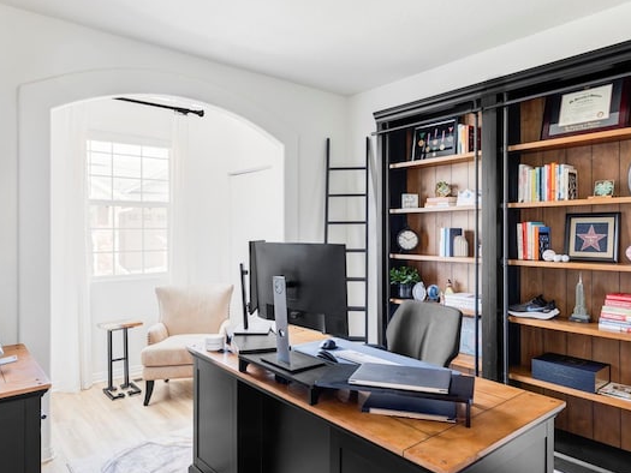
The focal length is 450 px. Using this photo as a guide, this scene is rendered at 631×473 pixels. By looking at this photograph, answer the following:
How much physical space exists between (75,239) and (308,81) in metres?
2.42

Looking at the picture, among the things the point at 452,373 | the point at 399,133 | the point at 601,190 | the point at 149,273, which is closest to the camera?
the point at 452,373

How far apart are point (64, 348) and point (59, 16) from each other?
104 inches

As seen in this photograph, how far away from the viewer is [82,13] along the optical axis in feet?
9.01

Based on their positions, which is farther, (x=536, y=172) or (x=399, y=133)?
(x=399, y=133)

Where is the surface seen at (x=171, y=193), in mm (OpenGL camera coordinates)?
(-1428, 424, -4565)

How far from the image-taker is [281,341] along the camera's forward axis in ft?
6.56

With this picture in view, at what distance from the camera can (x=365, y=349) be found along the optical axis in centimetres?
225

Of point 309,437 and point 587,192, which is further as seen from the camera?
point 587,192

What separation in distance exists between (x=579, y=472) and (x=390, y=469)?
1781mm

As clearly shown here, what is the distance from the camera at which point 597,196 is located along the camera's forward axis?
2548 millimetres

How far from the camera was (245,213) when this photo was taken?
4729 mm

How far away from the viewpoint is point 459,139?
3.28 meters

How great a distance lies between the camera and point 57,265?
3.93 metres

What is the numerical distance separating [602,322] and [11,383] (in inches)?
117

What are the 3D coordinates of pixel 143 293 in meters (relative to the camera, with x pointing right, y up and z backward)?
(-1.65, -0.55, -4.45)

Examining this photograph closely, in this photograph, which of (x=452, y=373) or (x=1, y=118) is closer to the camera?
(x=452, y=373)

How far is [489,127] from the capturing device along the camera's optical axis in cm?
287

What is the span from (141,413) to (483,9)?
364cm

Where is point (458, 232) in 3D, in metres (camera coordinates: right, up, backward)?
(1.08, 0.03, -3.38)

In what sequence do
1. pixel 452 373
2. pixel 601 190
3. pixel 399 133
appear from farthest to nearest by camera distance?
pixel 399 133 → pixel 601 190 → pixel 452 373

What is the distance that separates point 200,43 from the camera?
315cm

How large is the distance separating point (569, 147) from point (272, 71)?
2272 millimetres
